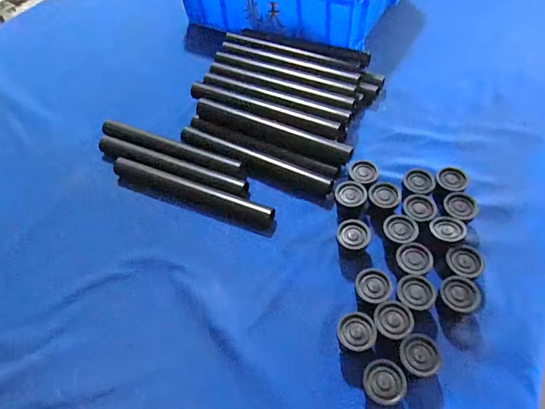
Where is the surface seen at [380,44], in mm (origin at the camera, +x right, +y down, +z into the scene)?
(176, -262, 639)

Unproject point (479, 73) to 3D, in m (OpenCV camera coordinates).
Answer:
(0.314, -0.198, 0.594)

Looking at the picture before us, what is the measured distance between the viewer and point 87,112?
2.076 ft

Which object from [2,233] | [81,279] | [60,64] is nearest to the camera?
[81,279]

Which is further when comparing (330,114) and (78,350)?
(330,114)

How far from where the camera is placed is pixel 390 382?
33.5cm

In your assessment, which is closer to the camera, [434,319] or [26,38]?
[434,319]

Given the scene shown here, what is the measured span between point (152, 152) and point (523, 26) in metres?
0.627

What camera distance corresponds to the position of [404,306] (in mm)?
368

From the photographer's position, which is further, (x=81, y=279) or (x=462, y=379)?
(x=81, y=279)

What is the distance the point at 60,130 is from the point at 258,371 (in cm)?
47.1

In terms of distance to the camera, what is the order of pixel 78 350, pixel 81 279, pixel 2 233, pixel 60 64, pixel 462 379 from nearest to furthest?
pixel 462 379
pixel 78 350
pixel 81 279
pixel 2 233
pixel 60 64

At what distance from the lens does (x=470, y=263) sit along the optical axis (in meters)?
0.386

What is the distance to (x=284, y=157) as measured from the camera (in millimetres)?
503

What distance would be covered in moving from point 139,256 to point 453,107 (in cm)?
47.2

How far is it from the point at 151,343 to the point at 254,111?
12.26 inches

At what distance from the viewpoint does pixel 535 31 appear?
2.048ft

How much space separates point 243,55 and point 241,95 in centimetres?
8.9

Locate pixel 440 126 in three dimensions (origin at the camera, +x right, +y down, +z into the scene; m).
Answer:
(0.233, -0.108, 0.541)

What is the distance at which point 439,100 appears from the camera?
57.1cm

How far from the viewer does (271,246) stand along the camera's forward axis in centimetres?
44.6

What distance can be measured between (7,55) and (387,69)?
675 mm

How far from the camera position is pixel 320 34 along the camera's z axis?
1.937 feet
